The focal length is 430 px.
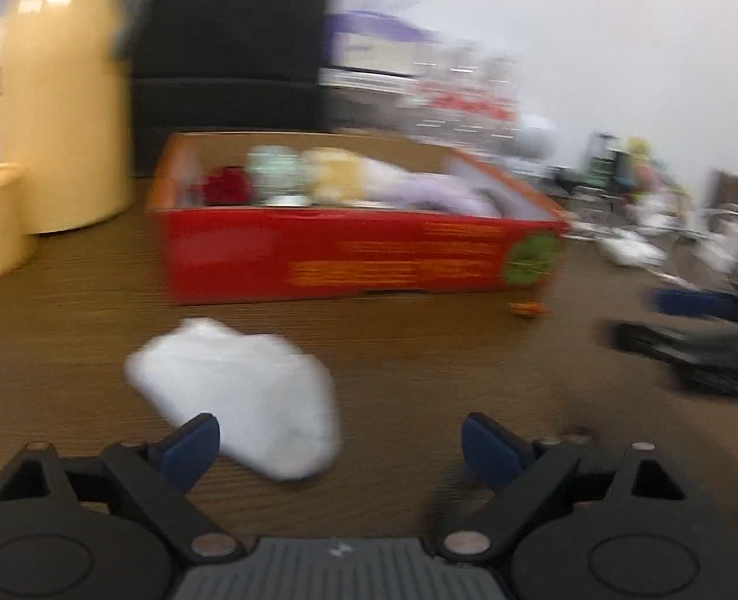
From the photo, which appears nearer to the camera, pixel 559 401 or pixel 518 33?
pixel 559 401

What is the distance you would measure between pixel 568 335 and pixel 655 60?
2.518 feet

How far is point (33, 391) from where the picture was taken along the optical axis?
0.186 m

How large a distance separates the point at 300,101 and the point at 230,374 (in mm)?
392

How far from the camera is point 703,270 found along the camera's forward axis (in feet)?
1.873

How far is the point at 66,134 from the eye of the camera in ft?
0.959

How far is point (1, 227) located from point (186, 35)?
1.013 feet

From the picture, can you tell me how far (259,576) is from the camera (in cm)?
5.0

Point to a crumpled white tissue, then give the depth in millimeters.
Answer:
[242,395], 206 millimeters

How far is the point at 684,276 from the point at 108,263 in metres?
0.711

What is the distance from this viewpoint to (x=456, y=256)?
0.323 metres

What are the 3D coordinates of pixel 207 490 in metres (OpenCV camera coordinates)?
(-0.071, 0.084, 0.170)

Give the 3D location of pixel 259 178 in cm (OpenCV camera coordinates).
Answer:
(-10.7, -12.1, 40.9)

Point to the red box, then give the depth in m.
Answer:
(346,261), 0.295 m

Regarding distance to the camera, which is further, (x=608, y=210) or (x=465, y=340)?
(x=608, y=210)

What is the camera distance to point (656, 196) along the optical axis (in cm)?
66.5

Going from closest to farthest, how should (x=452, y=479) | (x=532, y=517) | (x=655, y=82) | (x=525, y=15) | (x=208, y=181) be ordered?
(x=532, y=517)
(x=452, y=479)
(x=208, y=181)
(x=525, y=15)
(x=655, y=82)

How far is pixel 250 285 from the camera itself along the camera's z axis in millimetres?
283

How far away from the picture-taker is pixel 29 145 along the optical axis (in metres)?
0.276
